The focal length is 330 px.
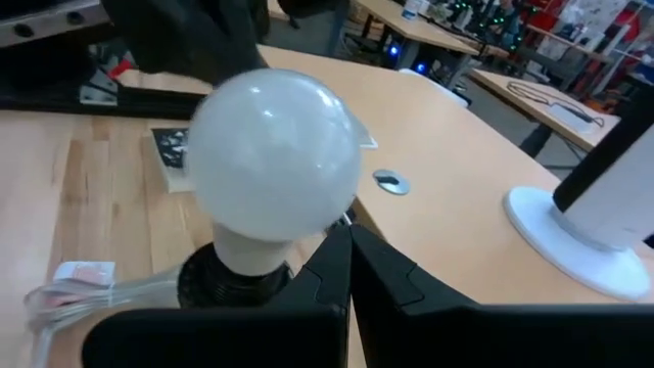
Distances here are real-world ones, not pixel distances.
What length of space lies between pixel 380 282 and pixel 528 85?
6.322 ft

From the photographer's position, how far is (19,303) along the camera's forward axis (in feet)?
0.965

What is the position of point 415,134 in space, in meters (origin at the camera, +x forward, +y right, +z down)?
(0.871, 0.238, -0.124)

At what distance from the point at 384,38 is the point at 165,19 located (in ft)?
12.282

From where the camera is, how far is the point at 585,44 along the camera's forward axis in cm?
440.5

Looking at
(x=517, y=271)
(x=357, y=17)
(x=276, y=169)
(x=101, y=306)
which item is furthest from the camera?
(x=357, y=17)

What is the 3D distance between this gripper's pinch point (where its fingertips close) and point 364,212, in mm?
457

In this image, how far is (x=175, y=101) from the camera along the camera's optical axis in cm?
60.1

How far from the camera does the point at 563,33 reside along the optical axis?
4.536 metres

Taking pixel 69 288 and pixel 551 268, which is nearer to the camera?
pixel 69 288

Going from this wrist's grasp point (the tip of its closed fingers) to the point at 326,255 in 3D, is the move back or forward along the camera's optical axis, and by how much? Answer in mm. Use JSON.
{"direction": "back", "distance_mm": 27}

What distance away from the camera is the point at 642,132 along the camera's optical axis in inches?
21.32

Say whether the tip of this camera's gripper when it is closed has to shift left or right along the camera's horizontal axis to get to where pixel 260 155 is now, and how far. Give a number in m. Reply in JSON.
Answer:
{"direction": "left", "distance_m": 0.036}

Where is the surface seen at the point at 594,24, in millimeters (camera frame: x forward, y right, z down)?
(4491, 3682, -2151)

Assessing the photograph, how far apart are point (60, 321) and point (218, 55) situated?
30.3cm

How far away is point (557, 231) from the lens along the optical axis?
655 millimetres

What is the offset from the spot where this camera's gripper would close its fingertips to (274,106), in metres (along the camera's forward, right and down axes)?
(0.024, -0.030, -0.049)

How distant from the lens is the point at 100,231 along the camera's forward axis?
37.3cm

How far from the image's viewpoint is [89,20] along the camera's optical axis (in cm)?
15.1

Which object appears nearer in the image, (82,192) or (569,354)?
(569,354)

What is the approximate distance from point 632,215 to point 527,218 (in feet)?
0.519

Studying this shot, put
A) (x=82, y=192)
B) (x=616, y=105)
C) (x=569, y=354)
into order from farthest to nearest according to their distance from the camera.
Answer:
(x=616, y=105) > (x=82, y=192) > (x=569, y=354)

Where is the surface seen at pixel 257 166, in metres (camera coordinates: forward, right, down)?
(0.133, -0.027, -0.006)

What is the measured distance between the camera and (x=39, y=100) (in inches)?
19.32

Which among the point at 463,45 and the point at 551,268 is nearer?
the point at 551,268

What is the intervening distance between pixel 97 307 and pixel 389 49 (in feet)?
11.188

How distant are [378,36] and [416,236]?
141.13 inches
